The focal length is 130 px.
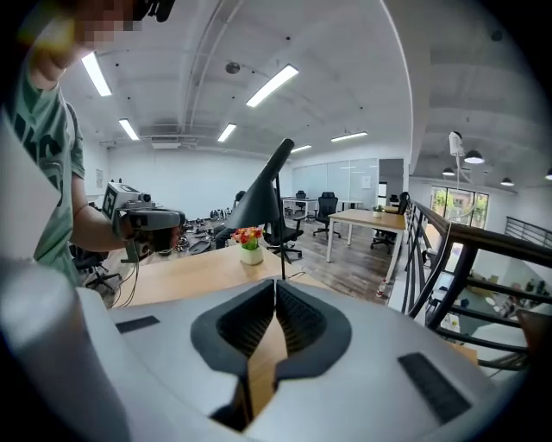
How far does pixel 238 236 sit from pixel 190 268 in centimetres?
31.7

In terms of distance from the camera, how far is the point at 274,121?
4.148 m

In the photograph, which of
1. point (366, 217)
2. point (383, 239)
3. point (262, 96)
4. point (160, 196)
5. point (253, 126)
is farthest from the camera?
point (253, 126)

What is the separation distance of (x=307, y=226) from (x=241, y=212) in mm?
3818

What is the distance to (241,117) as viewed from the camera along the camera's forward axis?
12.232 ft

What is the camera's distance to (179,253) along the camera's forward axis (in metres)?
2.220

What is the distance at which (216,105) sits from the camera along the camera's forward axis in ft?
9.335

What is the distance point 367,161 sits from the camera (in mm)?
4017

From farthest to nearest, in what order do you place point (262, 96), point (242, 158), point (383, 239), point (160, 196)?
point (242, 158) > point (160, 196) > point (383, 239) > point (262, 96)

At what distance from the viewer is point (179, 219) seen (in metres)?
0.201

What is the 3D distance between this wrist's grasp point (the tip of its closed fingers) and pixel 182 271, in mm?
672

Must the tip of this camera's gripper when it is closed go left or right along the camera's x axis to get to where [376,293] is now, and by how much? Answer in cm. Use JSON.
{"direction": "right", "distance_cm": 118.0}

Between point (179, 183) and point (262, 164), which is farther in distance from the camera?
point (262, 164)

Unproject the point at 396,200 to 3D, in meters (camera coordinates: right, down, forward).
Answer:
(6.287, -0.897, 5.355)

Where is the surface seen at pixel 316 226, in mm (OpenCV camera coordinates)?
(1262, 266, 3889)

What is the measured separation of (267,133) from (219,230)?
16.296 ft

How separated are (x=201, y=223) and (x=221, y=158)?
2.723m

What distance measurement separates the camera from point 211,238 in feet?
9.087

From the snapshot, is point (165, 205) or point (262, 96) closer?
point (262, 96)

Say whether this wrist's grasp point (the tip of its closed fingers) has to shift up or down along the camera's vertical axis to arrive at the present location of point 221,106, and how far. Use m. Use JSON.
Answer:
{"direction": "up", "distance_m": 3.270}

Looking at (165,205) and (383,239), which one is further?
(165,205)

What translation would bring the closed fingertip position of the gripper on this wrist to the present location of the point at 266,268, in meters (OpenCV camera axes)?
(-0.035, 0.191, 0.493)

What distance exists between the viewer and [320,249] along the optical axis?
7.977ft

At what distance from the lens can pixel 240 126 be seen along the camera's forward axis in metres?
4.349

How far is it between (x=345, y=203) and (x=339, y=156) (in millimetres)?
1979

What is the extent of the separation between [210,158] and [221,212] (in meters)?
2.246

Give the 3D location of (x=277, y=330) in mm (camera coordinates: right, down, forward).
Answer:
(5, 324, 308)
